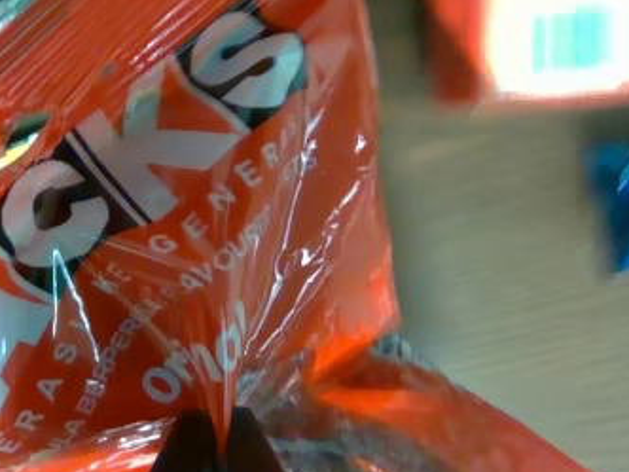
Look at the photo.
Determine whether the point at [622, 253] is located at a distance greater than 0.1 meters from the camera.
Yes
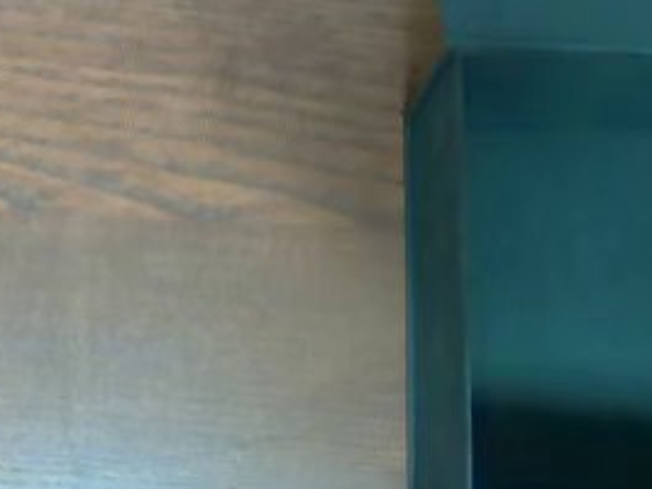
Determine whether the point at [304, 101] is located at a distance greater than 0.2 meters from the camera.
Yes
